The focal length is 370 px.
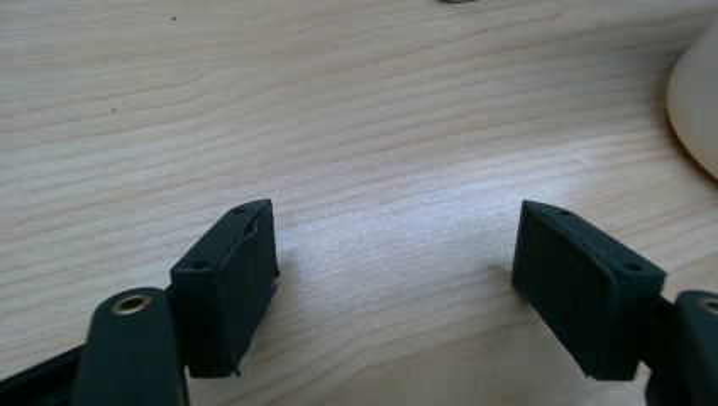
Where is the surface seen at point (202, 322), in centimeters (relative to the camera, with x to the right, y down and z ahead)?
(-2.7, 2.1, 6.4)

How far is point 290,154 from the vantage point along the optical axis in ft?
0.42

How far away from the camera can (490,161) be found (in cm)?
12.6

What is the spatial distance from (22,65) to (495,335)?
20.4 cm

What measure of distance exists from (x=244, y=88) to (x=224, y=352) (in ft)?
0.35

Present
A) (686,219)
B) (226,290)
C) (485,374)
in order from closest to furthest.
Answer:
(226,290) < (485,374) < (686,219)

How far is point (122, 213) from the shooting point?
0.12 meters

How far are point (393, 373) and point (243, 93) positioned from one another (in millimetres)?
112

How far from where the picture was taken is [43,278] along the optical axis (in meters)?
0.10

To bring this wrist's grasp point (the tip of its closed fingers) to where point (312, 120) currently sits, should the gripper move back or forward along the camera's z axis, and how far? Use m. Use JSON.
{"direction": "forward", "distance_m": 0.021}

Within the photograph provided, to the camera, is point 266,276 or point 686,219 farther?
point 686,219

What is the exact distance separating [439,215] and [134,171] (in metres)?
0.10

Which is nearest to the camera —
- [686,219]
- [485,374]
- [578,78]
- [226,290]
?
[226,290]

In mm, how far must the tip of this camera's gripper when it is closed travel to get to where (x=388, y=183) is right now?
16

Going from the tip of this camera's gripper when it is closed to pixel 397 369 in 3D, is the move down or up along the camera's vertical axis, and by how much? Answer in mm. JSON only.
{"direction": "down", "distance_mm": 35}

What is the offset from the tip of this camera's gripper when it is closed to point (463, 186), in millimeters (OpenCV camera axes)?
(24, -13, 7)

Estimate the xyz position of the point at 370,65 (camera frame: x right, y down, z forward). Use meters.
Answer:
(0.004, -0.056, 0.149)

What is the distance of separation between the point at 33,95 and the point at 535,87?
0.20 m

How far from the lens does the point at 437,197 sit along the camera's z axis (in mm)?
119

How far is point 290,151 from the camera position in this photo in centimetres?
12.8

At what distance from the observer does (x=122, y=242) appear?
4.37 inches

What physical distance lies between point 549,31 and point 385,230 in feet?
0.40

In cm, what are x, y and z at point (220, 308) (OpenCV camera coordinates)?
(-2.4, 1.8, 6.3)

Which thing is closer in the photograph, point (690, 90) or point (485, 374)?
point (485, 374)

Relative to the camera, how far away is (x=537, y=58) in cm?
15.2

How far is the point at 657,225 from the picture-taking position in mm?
113
